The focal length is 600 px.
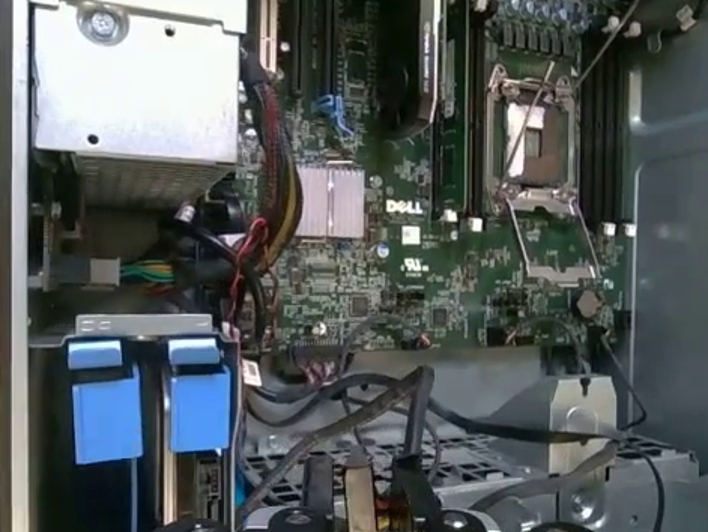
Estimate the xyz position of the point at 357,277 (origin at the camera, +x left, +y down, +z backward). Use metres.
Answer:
(-0.001, 0.007, -0.374)

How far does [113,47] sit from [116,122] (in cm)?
2.3

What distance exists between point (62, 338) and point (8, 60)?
0.280 feet

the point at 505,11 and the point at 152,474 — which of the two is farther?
the point at 505,11

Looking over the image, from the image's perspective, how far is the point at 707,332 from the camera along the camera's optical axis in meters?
0.414

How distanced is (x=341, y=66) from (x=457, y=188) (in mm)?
103

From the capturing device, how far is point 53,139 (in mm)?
173

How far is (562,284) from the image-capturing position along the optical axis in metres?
0.441

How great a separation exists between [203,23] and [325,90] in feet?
0.558

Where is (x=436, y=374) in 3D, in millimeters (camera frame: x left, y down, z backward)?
(-57, 76, -413)

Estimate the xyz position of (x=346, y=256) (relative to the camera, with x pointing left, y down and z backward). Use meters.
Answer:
(0.005, -0.006, -0.371)

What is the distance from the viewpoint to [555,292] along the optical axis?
0.443m

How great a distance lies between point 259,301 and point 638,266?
32.5 cm

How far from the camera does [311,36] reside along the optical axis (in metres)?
0.363

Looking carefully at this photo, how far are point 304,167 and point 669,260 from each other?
10.92 inches

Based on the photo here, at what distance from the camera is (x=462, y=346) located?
1.339 feet

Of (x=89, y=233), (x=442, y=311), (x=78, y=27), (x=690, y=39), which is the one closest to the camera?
(x=78, y=27)

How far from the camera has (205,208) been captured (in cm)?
32.4

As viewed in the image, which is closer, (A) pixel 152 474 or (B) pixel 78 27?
(B) pixel 78 27

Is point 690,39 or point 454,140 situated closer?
point 454,140

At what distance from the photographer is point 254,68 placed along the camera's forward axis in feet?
0.933

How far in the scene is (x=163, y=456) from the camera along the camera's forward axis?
202 mm

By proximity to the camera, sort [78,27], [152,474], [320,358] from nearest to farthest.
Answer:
[78,27] → [152,474] → [320,358]
